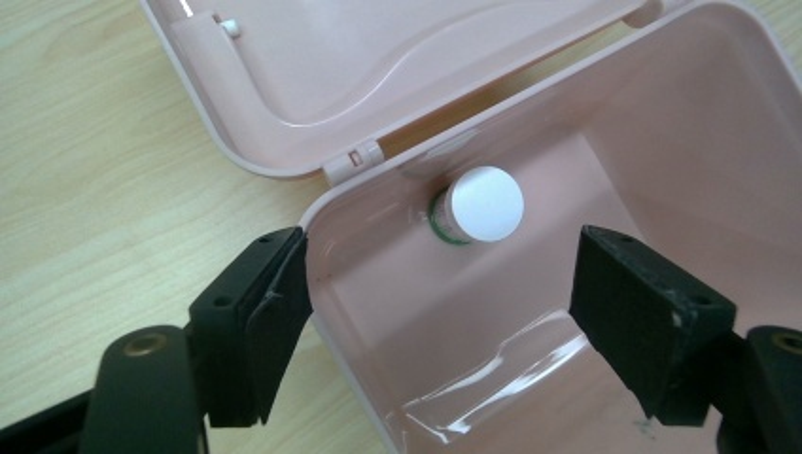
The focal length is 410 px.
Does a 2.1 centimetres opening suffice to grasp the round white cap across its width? no
